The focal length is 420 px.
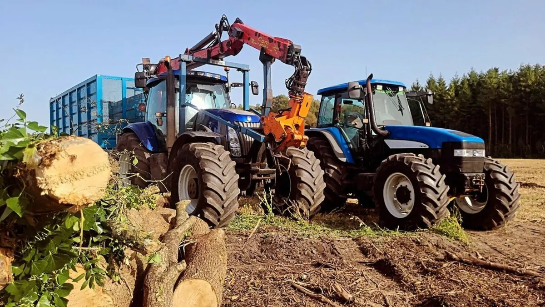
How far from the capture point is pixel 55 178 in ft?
5.43

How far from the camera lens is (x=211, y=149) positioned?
506 centimetres

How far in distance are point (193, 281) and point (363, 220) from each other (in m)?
4.07

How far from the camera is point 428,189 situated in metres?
4.95

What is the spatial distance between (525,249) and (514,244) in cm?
20

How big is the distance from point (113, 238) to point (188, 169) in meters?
2.85

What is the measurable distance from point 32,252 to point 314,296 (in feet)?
6.23

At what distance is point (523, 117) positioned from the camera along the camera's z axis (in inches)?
1163

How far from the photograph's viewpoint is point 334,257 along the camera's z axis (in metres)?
4.00

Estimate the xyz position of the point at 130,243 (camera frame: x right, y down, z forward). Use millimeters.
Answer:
(-843, 532, 2506)

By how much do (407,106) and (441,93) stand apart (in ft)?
91.7

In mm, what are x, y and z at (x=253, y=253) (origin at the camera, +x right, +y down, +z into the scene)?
(-181, 956, 4066)

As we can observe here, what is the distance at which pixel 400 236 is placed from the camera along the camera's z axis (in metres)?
4.78

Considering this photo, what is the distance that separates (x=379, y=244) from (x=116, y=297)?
2.90 m

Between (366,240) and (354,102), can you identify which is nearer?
(366,240)

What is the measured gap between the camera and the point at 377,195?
5.57m

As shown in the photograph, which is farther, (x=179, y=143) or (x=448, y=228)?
(x=179, y=143)

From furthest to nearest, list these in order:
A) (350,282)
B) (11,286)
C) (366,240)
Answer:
(366,240), (350,282), (11,286)

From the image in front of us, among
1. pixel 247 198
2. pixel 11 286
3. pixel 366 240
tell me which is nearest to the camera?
pixel 11 286

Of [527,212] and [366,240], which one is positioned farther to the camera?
[527,212]

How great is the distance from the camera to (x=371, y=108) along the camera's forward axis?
6.30m

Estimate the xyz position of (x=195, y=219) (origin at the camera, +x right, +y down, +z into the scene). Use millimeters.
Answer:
(-713, 618, 3941)

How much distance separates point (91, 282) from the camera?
2.16 m
